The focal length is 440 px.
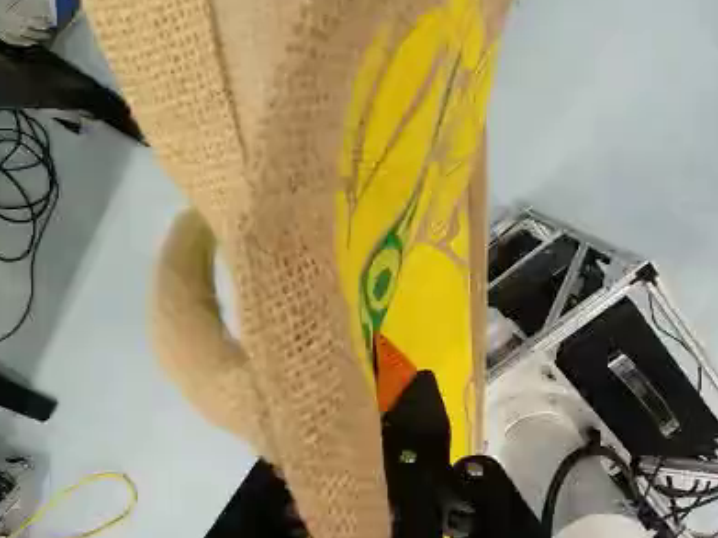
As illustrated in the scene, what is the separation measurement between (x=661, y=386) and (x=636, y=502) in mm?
179

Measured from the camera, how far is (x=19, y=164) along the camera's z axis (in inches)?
44.09

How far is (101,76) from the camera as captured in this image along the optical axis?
104.1 cm

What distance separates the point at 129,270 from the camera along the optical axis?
1202mm

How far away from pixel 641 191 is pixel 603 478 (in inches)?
33.06

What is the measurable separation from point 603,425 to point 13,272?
1439mm

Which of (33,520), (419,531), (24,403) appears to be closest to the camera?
(419,531)

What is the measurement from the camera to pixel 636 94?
3.316 feet

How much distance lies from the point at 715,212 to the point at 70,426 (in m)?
1.920

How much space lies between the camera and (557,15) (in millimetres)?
976

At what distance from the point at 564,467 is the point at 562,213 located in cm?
75.1

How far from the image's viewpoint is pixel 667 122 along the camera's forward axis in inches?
40.29

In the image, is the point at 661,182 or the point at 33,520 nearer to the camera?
the point at 661,182

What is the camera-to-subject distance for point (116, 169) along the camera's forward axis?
112.1cm

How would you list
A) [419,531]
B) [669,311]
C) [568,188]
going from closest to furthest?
[419,531] < [669,311] < [568,188]

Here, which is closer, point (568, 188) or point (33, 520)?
point (568, 188)

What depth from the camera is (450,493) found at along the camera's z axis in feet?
0.393

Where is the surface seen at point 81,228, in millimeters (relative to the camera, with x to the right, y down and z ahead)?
(-721, -104, 1169)

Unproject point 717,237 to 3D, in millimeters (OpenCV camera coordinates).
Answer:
(927, -81, 1093)

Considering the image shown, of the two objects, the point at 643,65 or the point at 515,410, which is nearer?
the point at 515,410

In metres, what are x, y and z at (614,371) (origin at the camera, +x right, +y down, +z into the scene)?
(0.382, 0.154, 0.635)

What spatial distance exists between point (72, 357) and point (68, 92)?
0.754 metres

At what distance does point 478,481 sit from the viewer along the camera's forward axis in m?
0.117
